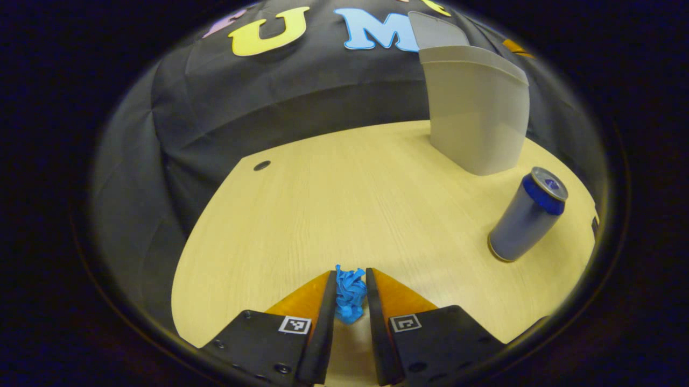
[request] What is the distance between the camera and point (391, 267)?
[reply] 17.8 cm
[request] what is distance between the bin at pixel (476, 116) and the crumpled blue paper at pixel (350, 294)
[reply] 35.8 cm
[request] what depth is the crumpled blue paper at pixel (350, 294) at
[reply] 11.9 cm
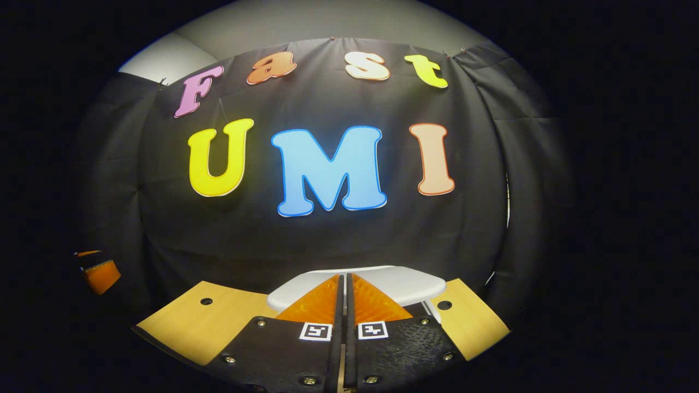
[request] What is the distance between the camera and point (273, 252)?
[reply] 51.4 cm
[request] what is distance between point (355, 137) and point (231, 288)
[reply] 78.5 cm
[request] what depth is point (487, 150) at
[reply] 55.6 cm
